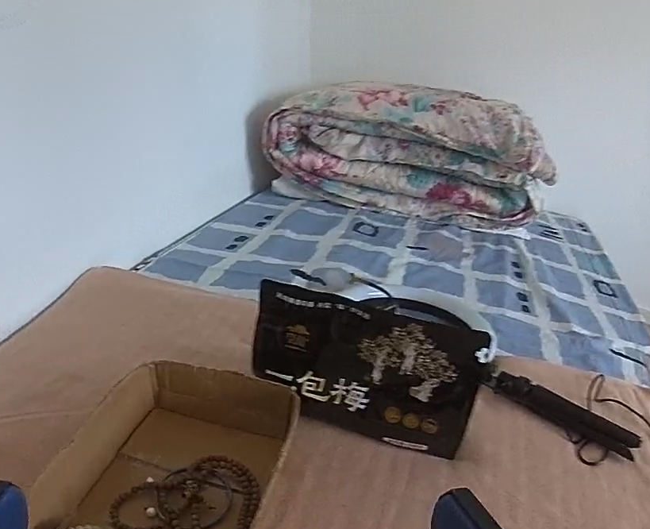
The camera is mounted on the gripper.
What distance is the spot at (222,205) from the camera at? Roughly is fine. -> The camera sees the spot at (222,205) at a depth of 1201 mm.
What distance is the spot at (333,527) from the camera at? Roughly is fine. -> The camera sees the spot at (333,527) at a depth of 379 mm.
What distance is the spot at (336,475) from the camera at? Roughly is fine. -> The camera sees the spot at (336,475) at a depth of 437 mm.
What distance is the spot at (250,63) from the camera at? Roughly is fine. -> The camera sees the spot at (250,63) at a depth of 1204 mm.
